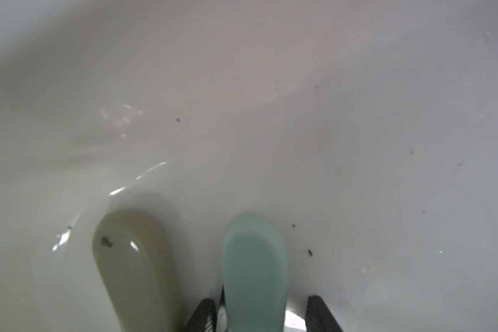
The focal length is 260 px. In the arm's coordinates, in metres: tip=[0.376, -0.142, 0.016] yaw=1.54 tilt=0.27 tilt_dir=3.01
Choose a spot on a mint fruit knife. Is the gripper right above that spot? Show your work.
Mint fruit knife: pixel (255, 269)
Going straight down, the gripper lands at: (249, 307)
Error right in the image ≈ 0.001 m
Error up in the image ≈ 0.021 m
Image right, in the arm's axes = (cos(yaw), sin(yaw)) = (cos(1.54), sin(1.54)) = (0.031, 1.000)
Image up, in the arm's axes = (-sin(yaw), cos(yaw)) = (-1.000, 0.031)
Move = error right · image right + error up · image up = 0.001 · (0.031, 1.000) + 0.021 · (-1.000, 0.031) = (-0.021, 0.002) m
Goal = tip + move = (0.376, -0.142) + (-0.021, 0.002) = (0.355, -0.140) m
Distance to move = √((-0.021)² + 0.002²) = 0.021 m
Lined up (within 0.02 m)? 0.021 ≥ 0.02, so no
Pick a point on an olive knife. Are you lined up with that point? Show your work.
Olive knife: pixel (134, 269)
Going straight down, the gripper lands at: (249, 307)
Error right in the image ≈ -0.036 m
Error up in the image ≈ 0.022 m
Image right, in the arm's axes = (cos(yaw), sin(yaw)) = (cos(1.54), sin(1.54)) = (0.031, 1.000)
Image up, in the arm's axes = (-sin(yaw), cos(yaw)) = (-1.000, 0.031)
Move = error right · image right + error up · image up = -0.036 · (0.031, 1.000) + 0.022 · (-1.000, 0.031) = (-0.023, -0.035) m
Goal = tip + move = (0.376, -0.142) + (-0.023, -0.035) = (0.353, -0.177) m
Distance to move = √((-0.023)² + (-0.035)²) = 0.042 m
Lined up (within 0.02 m)? 0.042 ≥ 0.02, so no
